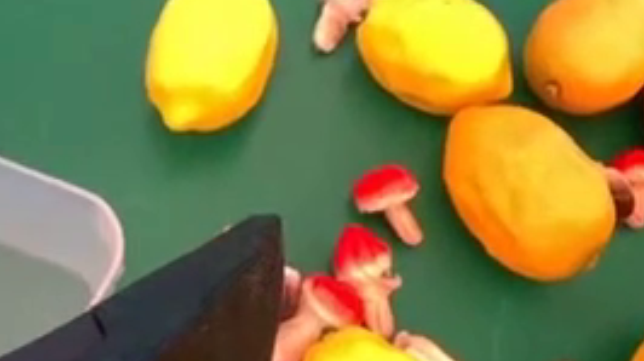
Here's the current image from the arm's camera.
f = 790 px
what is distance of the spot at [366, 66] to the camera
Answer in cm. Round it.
About 34 centimetres from the camera.

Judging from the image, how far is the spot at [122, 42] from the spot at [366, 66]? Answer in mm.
About 102 millimetres, straight-line.

